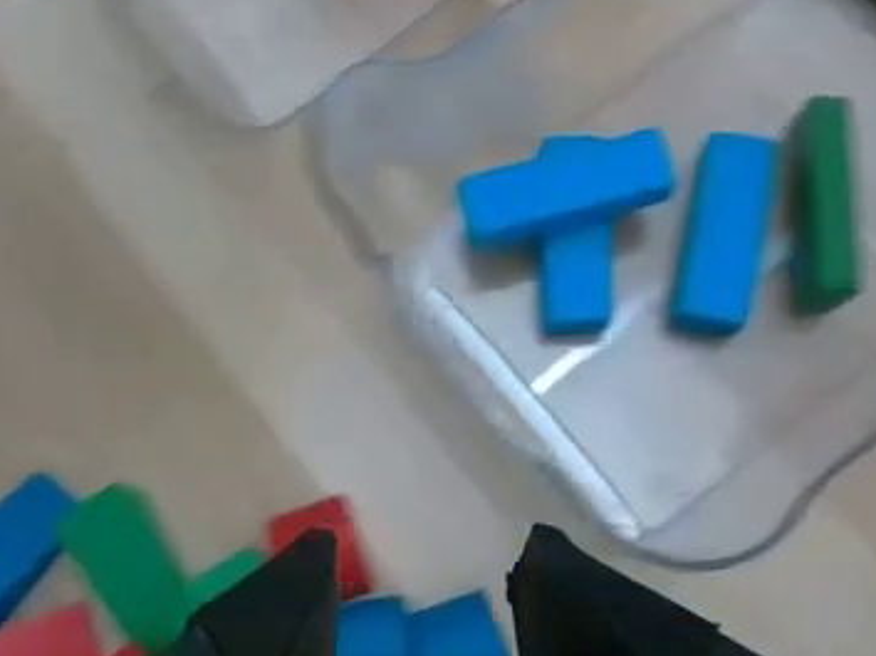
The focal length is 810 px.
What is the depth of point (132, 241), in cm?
34.2
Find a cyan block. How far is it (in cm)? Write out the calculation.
Location: (533, 199)
Endpoints: (464, 213), (669, 156)
Size in the image = sqrt((669 - 464)**2 + (213 - 156)**2) = 213 px
Real size ~ 7.8 cm
Distance = focal length * real size / size in the image = 810 * 7.8 / 213 = 29.7 cm
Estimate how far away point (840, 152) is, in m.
0.286
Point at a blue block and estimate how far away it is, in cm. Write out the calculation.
Location: (736, 174)
Endpoints: (707, 332), (745, 137)
Size in the image = sqrt((745 - 707)**2 + (332 - 137)**2) = 199 px
Real size ~ 7.7 cm
Distance = focal length * real size / size in the image = 810 * 7.7 / 199 = 31.3 cm
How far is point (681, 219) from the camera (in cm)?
31.5
